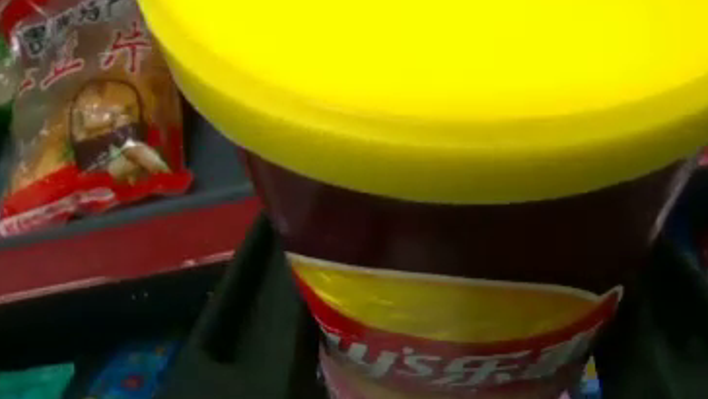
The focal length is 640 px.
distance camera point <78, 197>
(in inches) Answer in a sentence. The z-distance from the camera to point <78, 197> is 19.0in.
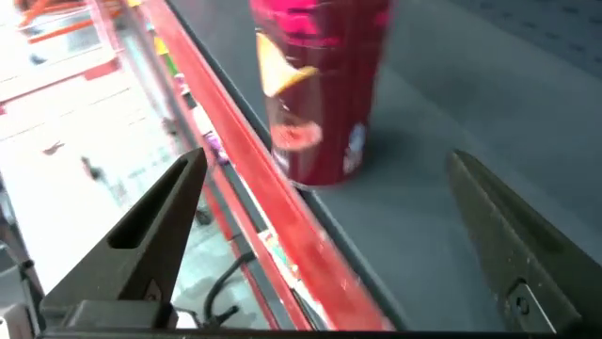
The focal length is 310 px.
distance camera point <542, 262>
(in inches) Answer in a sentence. The z-distance from the camera to point <542, 262> is 2.9in.
